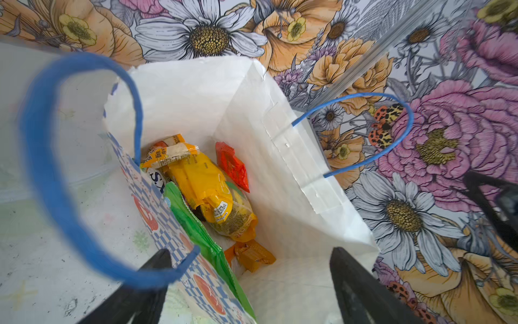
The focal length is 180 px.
(1) What side-to-side motion aligns the claw with the yellow packet @ (201, 179)? Answer in centimeters. Digits only. Use signs: + is left.
Solution: 7.5
